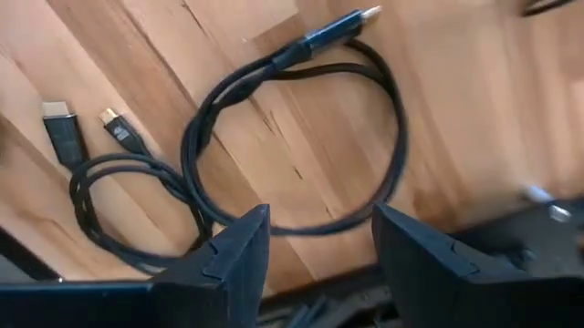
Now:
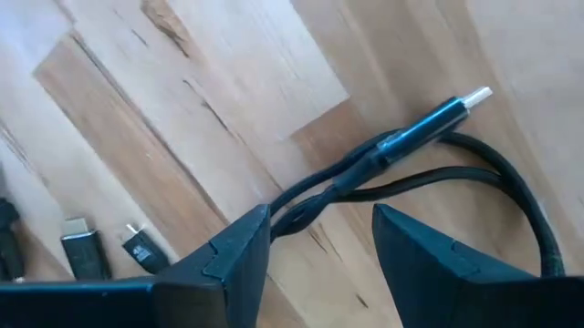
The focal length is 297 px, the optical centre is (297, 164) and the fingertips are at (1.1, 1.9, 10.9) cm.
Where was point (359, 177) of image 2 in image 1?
[290, 59]
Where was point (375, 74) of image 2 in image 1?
out of view
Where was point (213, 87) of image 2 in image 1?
out of view
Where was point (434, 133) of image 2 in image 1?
[341, 32]
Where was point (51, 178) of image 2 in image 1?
[27, 62]
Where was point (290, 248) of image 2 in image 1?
[240, 125]
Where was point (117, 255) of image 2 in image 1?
[96, 136]
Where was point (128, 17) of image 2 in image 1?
out of view
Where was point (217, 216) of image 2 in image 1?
[187, 100]
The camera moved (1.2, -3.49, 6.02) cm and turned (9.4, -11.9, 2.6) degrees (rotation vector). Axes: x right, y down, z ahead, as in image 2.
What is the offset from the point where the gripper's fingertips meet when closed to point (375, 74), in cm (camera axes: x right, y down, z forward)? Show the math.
Match in image 1: out of view, so can't triangulate
Depth ≈ 12.5 cm
Right of the camera = (x − centre x) × depth / focal length = (375 − 297) × 12.5 / 297 = 3.3 cm
Down from the camera = (y − centre y) × depth / focal length = (74 − 164) × 12.5 / 297 = -3.8 cm
From the fingertips = (right, down, depth) − fingertips = (3.3, -3.8, 12.5) − (1.1, 1.9, 10.9) = (2.2, -5.7, 1.6) cm
Between the fingers? no
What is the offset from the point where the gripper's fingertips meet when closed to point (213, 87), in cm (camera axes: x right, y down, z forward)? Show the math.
Match in image 1: out of view, so can't triangulate
Depth ≈ 14.1 cm
Right of the camera = (x − centre x) × depth / focal length = (213 − 297) × 14.1 / 297 = -4.0 cm
Down from the camera = (y − centre y) × depth / focal length = (87 − 164) × 14.1 / 297 = -3.7 cm
From the fingertips = (right, down, depth) − fingertips = (-4.0, -3.7, 14.1) − (1.1, 1.9, 10.9) = (-5.1, -5.6, 3.2) cm
Between the fingers? no
